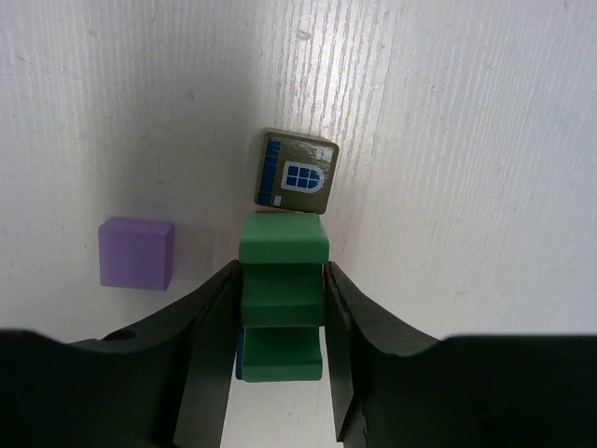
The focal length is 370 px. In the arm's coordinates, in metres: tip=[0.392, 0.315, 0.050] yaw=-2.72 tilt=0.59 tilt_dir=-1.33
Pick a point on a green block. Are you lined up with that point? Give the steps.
Green block: at (283, 299)
Spot straight below the gripper: (283, 270)
Gap right in the picture ~ -0.002 m
Gap up in the picture ~ -0.001 m
Picture right, in the arm's axes = (cos(yaw), sin(yaw)) = (cos(-2.72), sin(-2.72)) = (-0.912, -0.409)
Picture up, in the arm's axes = (-sin(yaw), cos(yaw)) = (0.409, -0.912)
Move = gap right * picture right + gap up * picture up = -0.002 * (-0.912, -0.409) + (-0.001) * (0.409, -0.912) = (0.001, 0.002) m
Target = tip + move = (0.392, 0.315) + (0.001, 0.002) = (0.393, 0.317) m
Distance to move = sqrt(0.001**2 + 0.002**2) = 0.002 m
Lined up (within 0.02 m)? 0.002 < 0.02, so yes
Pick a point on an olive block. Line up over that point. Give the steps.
Olive block: at (297, 177)
Spot straight below the gripper: (283, 270)
Gap right in the picture ~ 0.007 m
Gap up in the picture ~ 0.037 m
Picture right, in the arm's axes = (cos(yaw), sin(yaw)) = (cos(-2.72), sin(-2.72)) = (-0.912, -0.409)
Picture up, in the arm's axes = (-sin(yaw), cos(yaw)) = (0.409, -0.912)
Move = gap right * picture right + gap up * picture up = 0.007 * (-0.912, -0.409) + 0.037 * (0.409, -0.912) = (0.009, -0.037) m
Target = tip + move = (0.392, 0.315) + (0.009, -0.037) = (0.401, 0.278) m
Distance to move = sqrt(0.009**2 + (-0.037)**2) = 0.038 m
Already lined up (within 0.02 m)? 0.038 >= 0.02, so no
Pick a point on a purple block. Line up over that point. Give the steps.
Purple block: at (136, 253)
Spot straight below the gripper: (283, 270)
Gap right in the picture ~ -0.064 m
Gap up in the picture ~ 0.000 m
Picture right, in the arm's axes = (cos(yaw), sin(yaw)) = (cos(-2.72), sin(-2.72)) = (-0.912, -0.409)
Picture up, in the arm's axes = (-sin(yaw), cos(yaw)) = (0.409, -0.912)
Move = gap right * picture right + gap up * picture up = -0.064 * (-0.912, -0.409) + 0.000 * (0.409, -0.912) = (0.058, 0.026) m
Target = tip + move = (0.392, 0.315) + (0.058, 0.026) = (0.450, 0.341) m
Distance to move = sqrt(0.058**2 + 0.026**2) = 0.064 m
Already lined up (within 0.02 m)? 0.064 >= 0.02, so no
